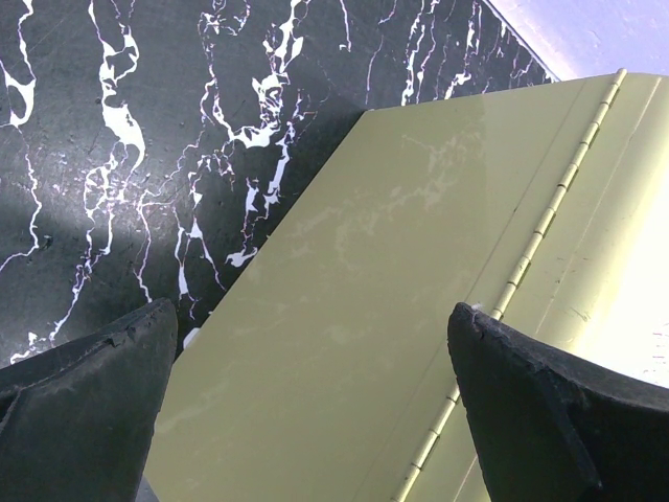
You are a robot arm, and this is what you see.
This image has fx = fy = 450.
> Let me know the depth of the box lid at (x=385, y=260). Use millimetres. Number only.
221
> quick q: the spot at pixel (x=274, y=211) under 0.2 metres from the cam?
no
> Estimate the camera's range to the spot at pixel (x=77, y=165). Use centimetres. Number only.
22.3
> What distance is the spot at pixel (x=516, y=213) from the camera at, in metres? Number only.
0.192
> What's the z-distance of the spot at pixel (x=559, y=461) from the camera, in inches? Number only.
3.3
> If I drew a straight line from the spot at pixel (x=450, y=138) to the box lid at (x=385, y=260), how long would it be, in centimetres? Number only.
8.4
